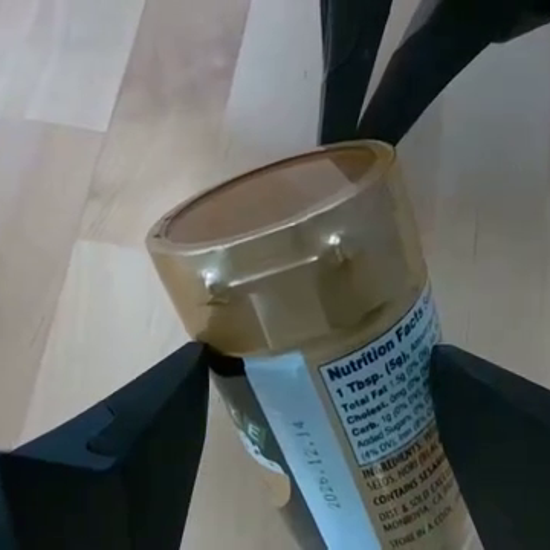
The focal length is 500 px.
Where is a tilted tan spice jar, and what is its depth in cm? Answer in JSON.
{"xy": [312, 329], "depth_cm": 8.9}
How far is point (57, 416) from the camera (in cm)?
17.6
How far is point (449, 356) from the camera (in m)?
0.097
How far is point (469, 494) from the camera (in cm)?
8.7
